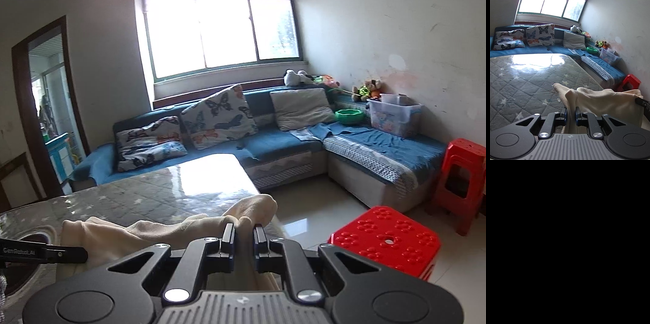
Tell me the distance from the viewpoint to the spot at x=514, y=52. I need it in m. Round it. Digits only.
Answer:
1.1
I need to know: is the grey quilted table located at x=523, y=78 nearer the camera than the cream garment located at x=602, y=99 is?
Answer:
No.
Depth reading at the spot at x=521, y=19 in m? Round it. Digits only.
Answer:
1.8
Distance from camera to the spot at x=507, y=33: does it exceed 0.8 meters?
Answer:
Yes.
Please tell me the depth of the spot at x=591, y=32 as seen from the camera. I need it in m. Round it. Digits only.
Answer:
2.4
